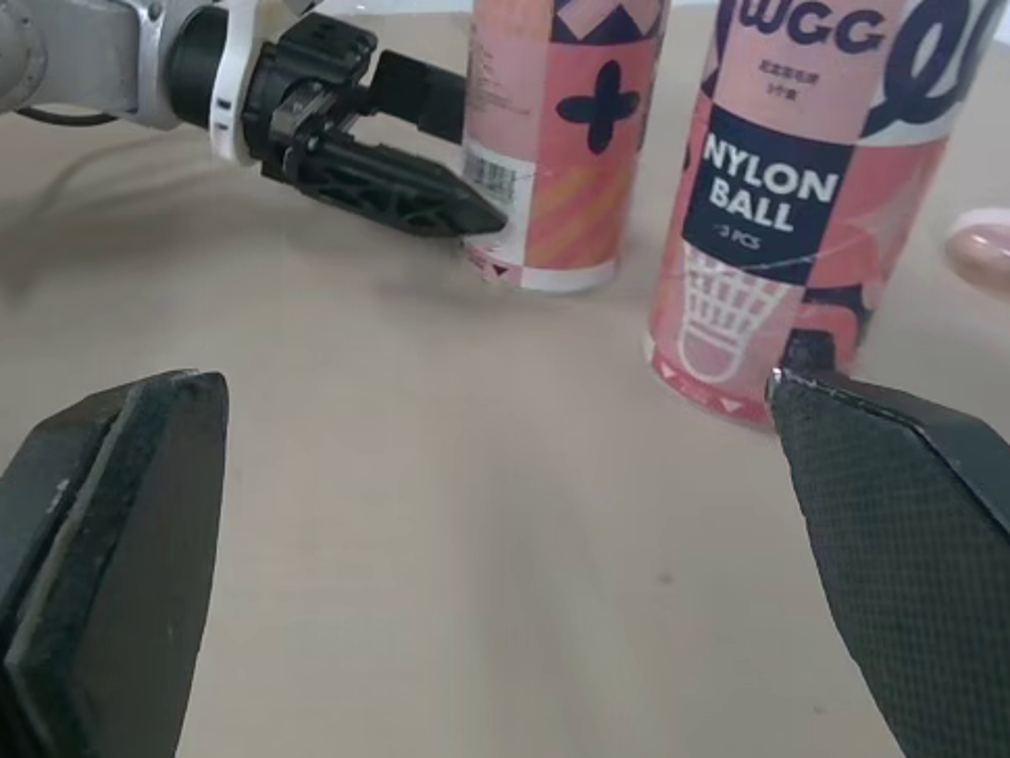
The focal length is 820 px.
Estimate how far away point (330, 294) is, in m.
0.29
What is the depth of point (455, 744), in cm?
16.5
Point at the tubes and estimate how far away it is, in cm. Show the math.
Position in the image: (573, 67)
Edge pixels: (470, 57), (655, 70)
Size in pixels = √((655 - 470)² + (70 - 57)²) = 185 px
Actual size ≈ 6.1 cm
Distance from the camera = focal length × actual size / size in pixels = 820 × 6.1 / 185 = 27.0 cm
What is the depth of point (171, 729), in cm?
7.5
